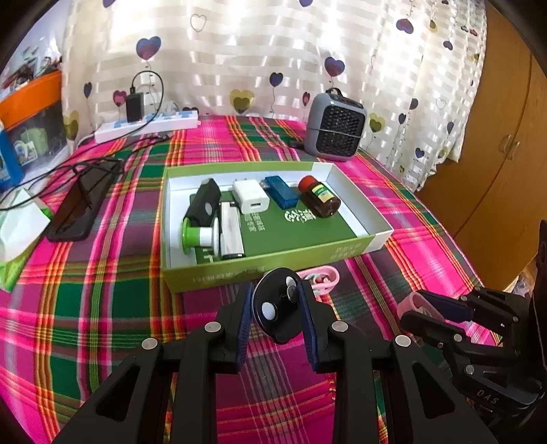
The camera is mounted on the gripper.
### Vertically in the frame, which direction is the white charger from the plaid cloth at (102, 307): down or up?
up

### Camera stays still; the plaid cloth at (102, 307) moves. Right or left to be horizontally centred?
right

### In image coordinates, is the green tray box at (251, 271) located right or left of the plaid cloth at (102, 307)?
right

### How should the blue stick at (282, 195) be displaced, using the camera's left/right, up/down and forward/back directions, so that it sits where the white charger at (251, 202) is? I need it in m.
left 0.035, down 0.010, back 0.021

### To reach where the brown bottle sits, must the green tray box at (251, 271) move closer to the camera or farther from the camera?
farther

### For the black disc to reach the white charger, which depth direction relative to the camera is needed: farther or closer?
farther

